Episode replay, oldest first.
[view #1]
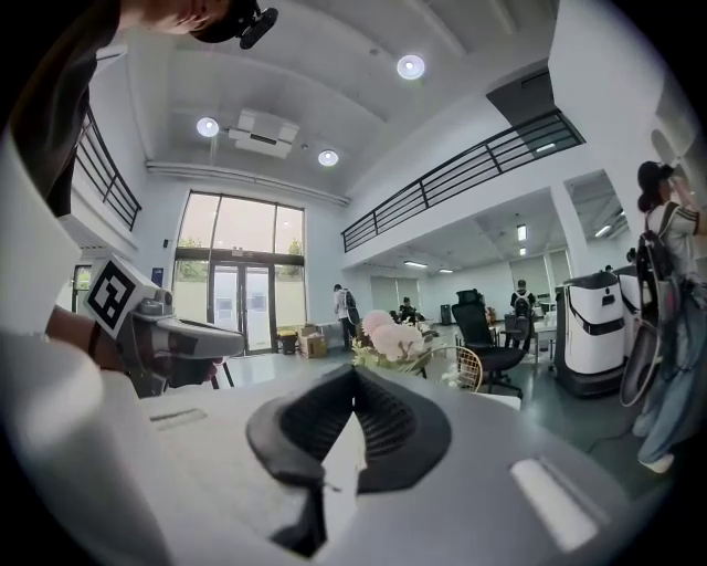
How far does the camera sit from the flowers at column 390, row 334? 0.28 m
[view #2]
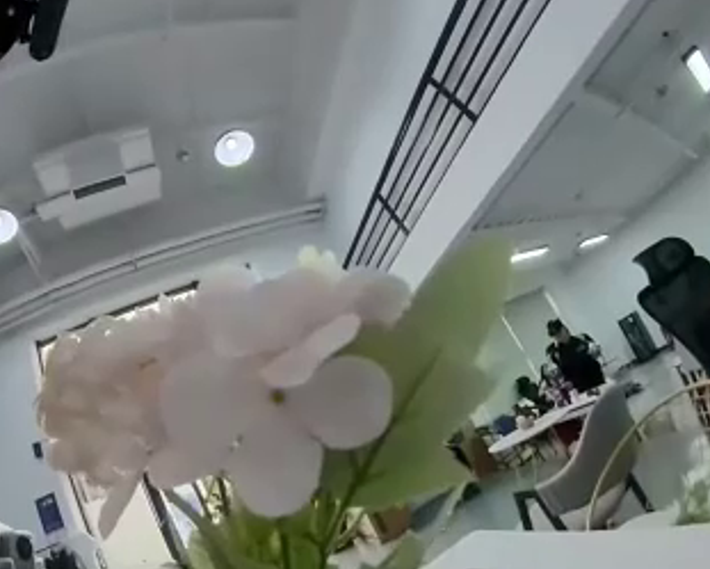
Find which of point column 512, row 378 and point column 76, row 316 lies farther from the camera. point column 512, row 378
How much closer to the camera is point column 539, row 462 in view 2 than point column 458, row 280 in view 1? 2.72 m
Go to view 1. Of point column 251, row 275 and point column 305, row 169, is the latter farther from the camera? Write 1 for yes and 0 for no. 1
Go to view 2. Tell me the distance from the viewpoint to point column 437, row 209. 3.67 m
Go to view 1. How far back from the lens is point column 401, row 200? 3.62 m
